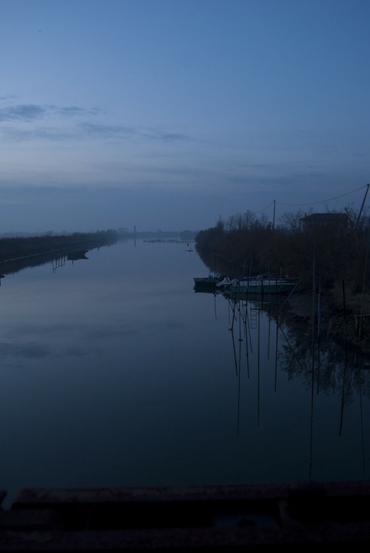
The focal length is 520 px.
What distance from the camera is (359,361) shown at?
28.2 ft

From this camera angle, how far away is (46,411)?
20.0 ft

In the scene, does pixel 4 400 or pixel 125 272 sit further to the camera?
pixel 125 272

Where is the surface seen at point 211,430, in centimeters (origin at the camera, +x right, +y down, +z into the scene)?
(28, 164, 557)

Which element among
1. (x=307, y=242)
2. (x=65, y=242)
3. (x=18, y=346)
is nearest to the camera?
(x=18, y=346)

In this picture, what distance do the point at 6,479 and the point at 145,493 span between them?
3.04m

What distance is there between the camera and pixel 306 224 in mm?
19672

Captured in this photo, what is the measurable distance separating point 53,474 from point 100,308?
30.3ft

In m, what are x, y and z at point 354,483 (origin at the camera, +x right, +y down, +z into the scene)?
(0.64, 0.78, 1.96)

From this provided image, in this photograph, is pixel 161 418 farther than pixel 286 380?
No

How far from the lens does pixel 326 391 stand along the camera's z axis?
730cm

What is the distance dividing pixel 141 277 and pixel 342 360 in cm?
1449

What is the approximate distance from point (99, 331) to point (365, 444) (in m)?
6.53

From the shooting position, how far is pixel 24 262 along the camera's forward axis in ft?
96.4

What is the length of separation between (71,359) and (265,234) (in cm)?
1868

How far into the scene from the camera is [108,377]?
7.39 m

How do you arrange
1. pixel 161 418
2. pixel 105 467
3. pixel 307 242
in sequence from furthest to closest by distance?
pixel 307 242
pixel 161 418
pixel 105 467

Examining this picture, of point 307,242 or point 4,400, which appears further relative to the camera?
point 307,242

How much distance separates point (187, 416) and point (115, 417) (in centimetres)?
81

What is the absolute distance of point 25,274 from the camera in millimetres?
23203

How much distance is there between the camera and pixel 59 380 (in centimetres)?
726

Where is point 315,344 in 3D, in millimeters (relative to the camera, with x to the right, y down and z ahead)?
(2537, 1323, 10133)

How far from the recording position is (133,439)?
5.33 m
